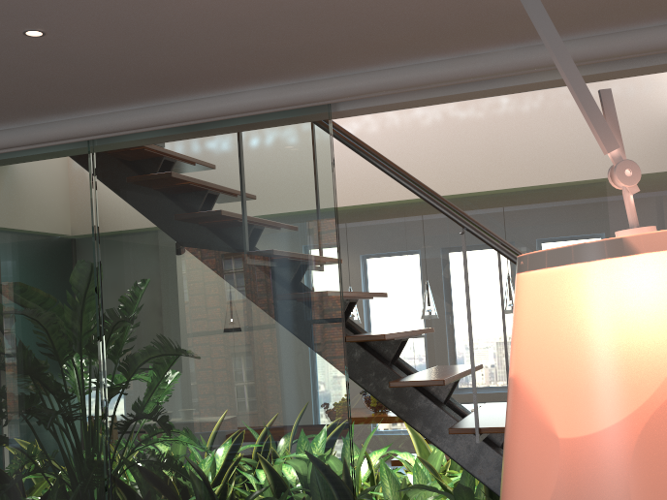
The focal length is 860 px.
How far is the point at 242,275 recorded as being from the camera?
9.52 ft

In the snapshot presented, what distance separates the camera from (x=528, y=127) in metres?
4.92

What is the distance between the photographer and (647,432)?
2.09ft

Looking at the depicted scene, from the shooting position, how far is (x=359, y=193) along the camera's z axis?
5232mm

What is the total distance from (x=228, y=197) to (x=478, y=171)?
2.40m

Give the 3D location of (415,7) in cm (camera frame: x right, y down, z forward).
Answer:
(21, -61, 218)

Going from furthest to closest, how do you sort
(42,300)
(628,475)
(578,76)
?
(42,300), (578,76), (628,475)

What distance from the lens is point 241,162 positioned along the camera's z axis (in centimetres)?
292

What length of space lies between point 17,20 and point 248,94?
0.86 metres

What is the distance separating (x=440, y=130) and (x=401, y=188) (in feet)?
1.35

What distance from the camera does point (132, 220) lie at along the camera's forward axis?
305 cm

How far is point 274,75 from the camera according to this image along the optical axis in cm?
269

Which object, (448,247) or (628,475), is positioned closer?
(628,475)

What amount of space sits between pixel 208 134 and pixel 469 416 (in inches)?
55.2

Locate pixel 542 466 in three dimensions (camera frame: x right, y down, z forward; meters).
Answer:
(0.17, 0.18, 0.70)

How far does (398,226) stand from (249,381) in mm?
2582

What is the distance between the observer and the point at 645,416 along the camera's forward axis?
0.64 meters

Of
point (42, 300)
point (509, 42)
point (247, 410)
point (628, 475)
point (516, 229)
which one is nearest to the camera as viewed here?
point (628, 475)

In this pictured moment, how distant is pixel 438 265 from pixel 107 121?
8.77 ft

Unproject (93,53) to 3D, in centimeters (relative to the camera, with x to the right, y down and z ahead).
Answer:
(-66, -54, 239)

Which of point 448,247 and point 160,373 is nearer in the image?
point 160,373

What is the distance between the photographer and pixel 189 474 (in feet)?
9.60

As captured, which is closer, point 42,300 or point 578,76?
point 578,76
